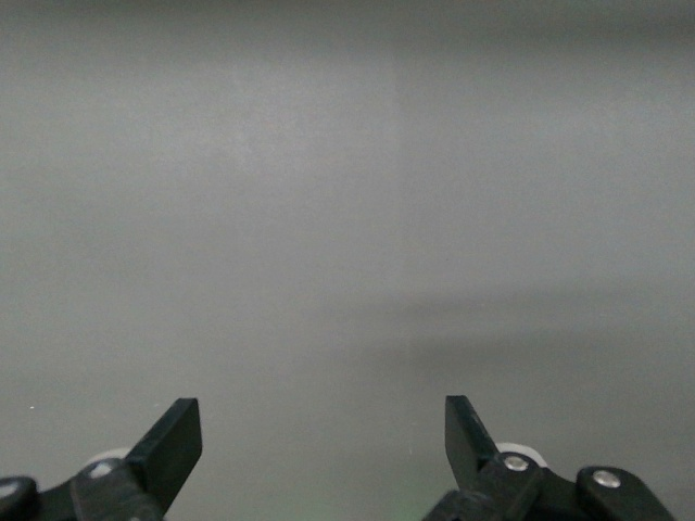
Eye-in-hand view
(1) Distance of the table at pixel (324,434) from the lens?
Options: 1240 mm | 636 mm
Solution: 636 mm
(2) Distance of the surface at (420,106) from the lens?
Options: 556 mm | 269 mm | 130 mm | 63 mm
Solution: 556 mm
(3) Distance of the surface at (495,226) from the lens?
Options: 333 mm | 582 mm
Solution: 582 mm
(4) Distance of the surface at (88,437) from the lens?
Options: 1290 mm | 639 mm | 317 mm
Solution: 639 mm
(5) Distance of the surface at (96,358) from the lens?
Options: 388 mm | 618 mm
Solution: 618 mm
